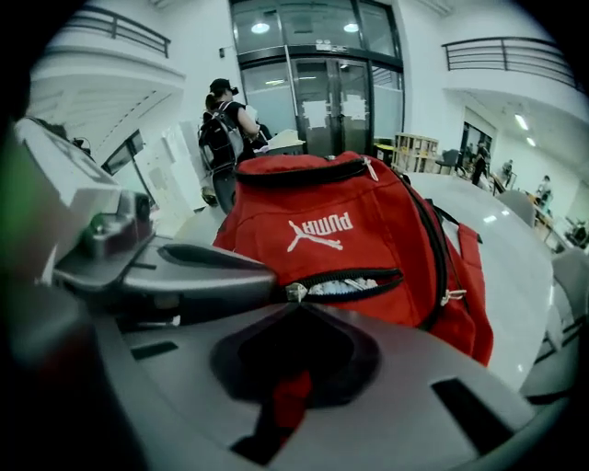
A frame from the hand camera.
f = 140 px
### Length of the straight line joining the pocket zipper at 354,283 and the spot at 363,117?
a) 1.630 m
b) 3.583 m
b)

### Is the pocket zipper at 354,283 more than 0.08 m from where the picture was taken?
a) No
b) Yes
b)

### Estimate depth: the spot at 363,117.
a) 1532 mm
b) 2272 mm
b)

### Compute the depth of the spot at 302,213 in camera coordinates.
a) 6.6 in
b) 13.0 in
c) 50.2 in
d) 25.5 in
a)

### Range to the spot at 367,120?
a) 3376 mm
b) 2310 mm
b)

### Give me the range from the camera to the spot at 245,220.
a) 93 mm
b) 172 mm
b)

